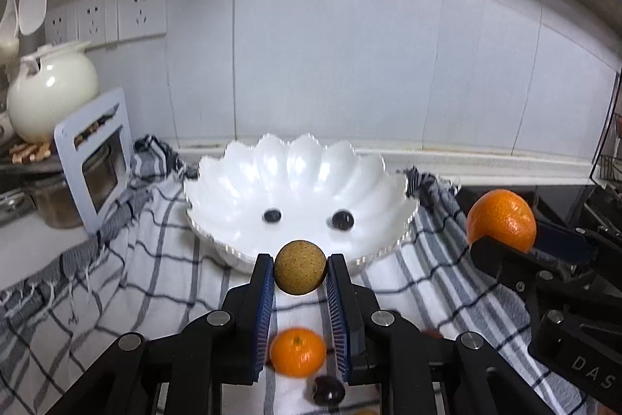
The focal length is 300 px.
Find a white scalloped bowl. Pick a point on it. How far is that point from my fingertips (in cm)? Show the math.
Where the fingertips would meet: at (299, 263), depth ~ 13.1 cm
White scalloped bowl: at (297, 191), depth ~ 46.0 cm
Ahead = object depth - fingertip depth = 46.0 - 13.1 = 32.9 cm
Right of the fingertips ~ -0.2 cm
Down from the fingertips ~ -2.7 cm
Total distance = sqrt(ahead**2 + right**2 + down**2) = sqrt(32.9**2 + (-0.2)**2 + (-2.7)**2) = 33.0 cm
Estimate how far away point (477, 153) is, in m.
0.551
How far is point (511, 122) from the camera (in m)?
0.520
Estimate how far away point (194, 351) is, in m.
0.060
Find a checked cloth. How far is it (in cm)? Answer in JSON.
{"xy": [119, 293], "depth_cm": 27.5}
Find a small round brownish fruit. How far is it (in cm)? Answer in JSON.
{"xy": [300, 268], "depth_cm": 11.7}
